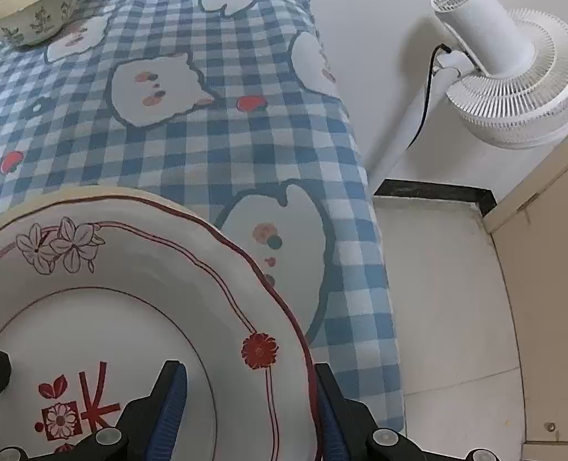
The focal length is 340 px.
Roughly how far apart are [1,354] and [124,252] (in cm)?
7.2

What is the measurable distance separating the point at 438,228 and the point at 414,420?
0.629 metres

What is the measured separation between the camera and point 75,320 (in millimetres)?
121

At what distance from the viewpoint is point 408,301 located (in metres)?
0.964

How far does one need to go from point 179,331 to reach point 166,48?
26.8 cm

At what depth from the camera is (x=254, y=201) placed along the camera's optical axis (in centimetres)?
20.2

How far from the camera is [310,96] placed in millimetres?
252

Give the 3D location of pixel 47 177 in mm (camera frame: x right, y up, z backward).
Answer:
(-161, 44, -196)

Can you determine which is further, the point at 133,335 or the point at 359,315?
the point at 359,315

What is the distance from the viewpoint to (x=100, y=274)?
12.6 cm

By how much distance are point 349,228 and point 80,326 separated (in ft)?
0.504

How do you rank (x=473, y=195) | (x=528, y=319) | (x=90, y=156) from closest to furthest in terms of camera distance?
(x=90, y=156) < (x=528, y=319) < (x=473, y=195)

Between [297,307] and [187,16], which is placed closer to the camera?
[297,307]

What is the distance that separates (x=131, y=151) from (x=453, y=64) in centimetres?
48.2

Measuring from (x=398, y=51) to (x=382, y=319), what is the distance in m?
0.620

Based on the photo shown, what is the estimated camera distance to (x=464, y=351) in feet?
3.003

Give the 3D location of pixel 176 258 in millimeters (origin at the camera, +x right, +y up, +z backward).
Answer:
(-39, -10, -120)

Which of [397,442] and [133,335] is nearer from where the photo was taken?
[397,442]

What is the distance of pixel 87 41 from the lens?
27.8 cm

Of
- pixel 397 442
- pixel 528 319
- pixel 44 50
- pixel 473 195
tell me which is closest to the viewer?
pixel 397 442

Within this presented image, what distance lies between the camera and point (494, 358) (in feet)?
3.005

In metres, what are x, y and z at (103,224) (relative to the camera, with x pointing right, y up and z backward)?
(-0.072, 0.004, -0.124)

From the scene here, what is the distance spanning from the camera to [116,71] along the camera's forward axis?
25.4 centimetres
